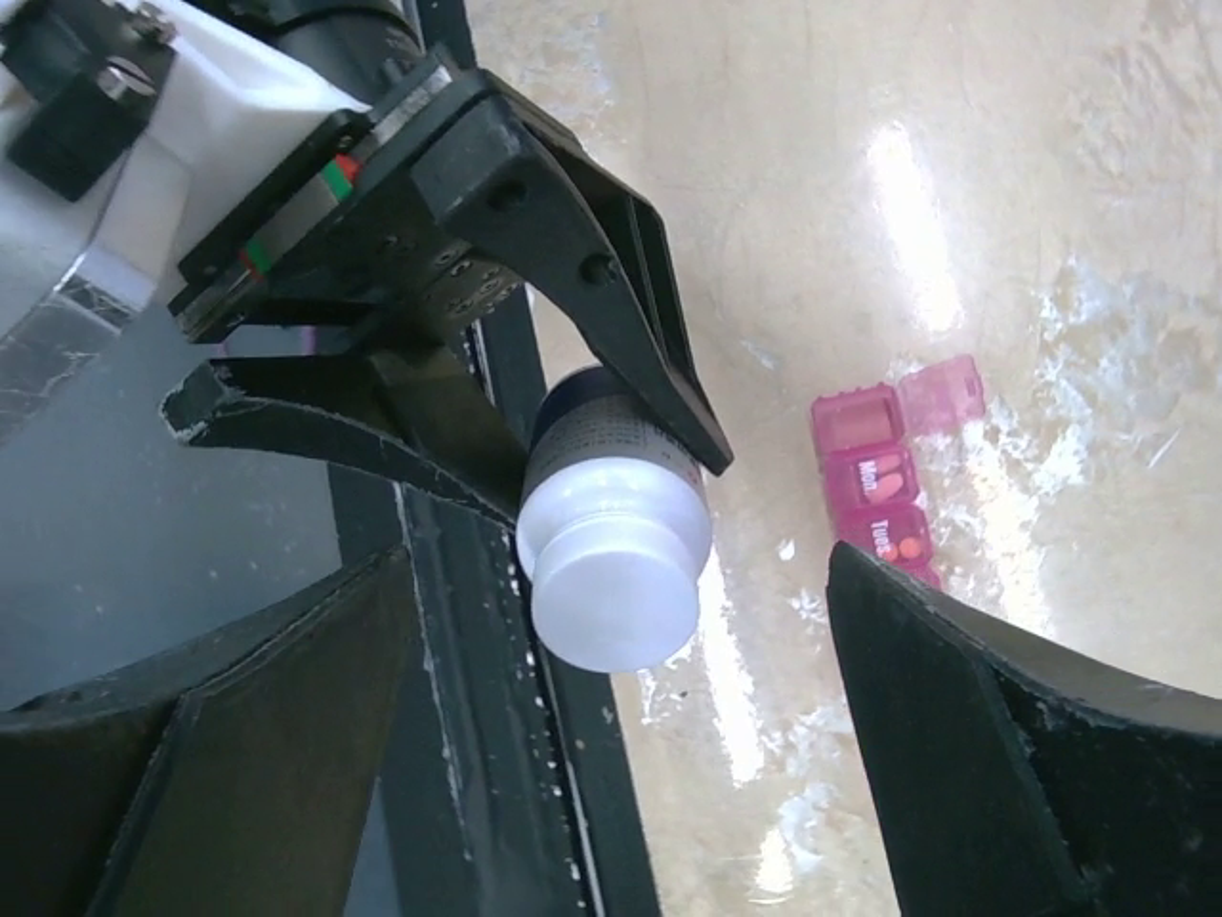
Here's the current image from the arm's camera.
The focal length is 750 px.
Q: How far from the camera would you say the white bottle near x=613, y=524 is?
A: It's about 17 centimetres away.
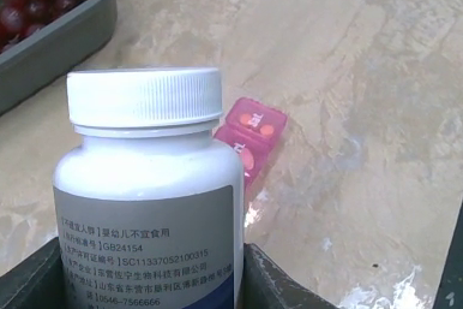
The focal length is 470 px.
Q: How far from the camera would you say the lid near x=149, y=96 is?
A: It's about 10 centimetres away.
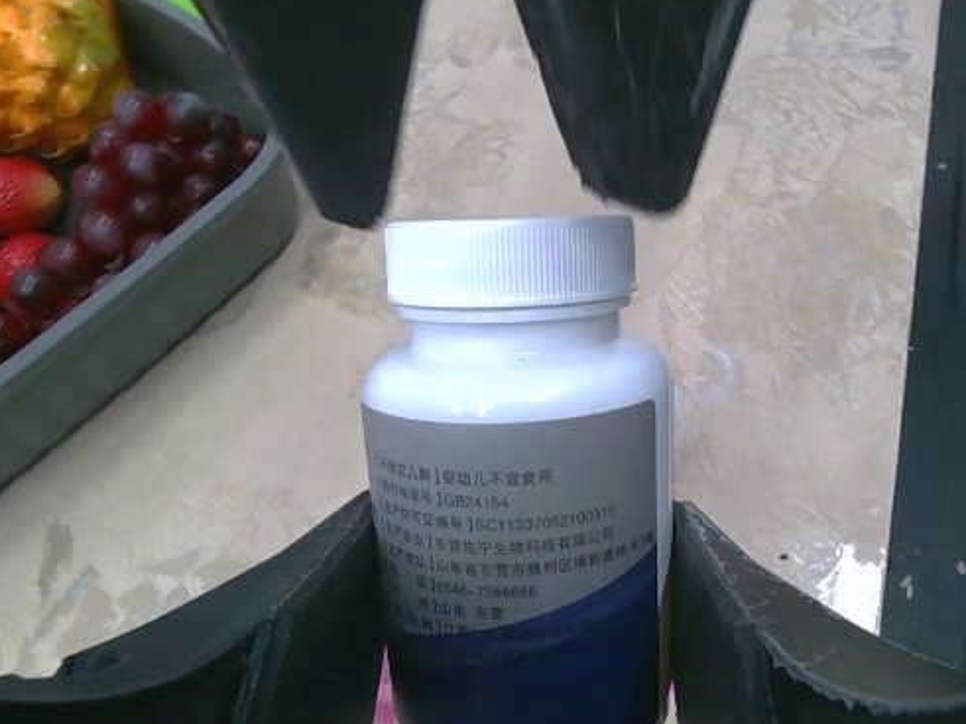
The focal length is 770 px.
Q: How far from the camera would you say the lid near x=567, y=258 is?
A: It's about 10 centimetres away.
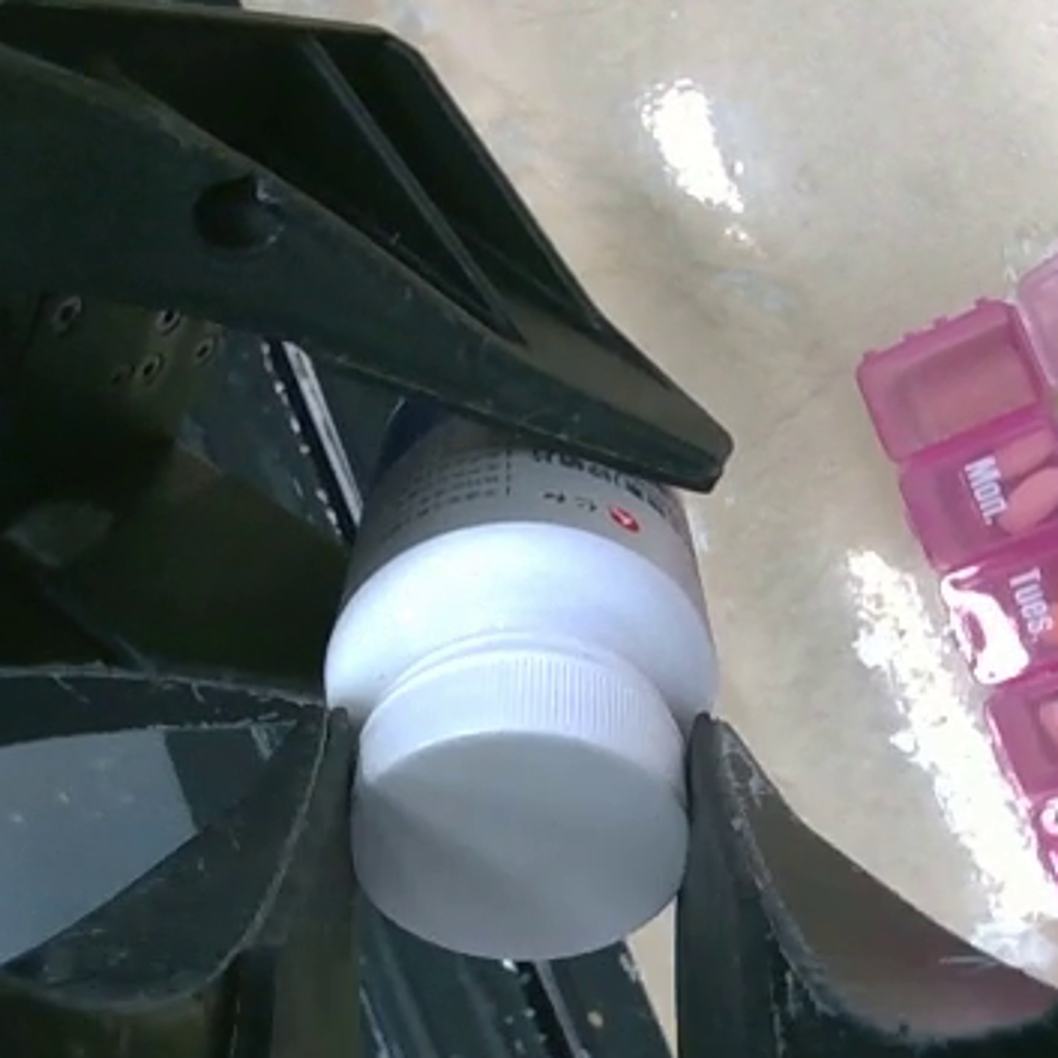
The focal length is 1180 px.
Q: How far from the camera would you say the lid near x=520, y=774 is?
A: It's about 13 centimetres away.
